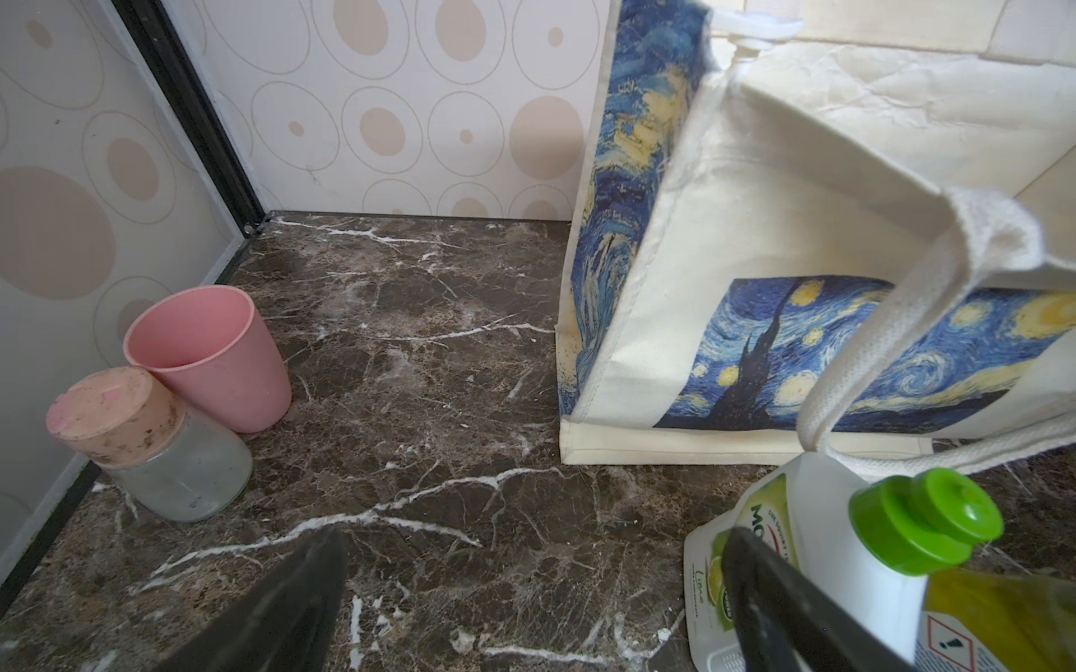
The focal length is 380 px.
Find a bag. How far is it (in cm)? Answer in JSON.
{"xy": [775, 269], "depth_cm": 18.8}
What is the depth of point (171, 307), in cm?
28.3
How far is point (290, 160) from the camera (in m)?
0.527
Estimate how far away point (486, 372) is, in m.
0.389
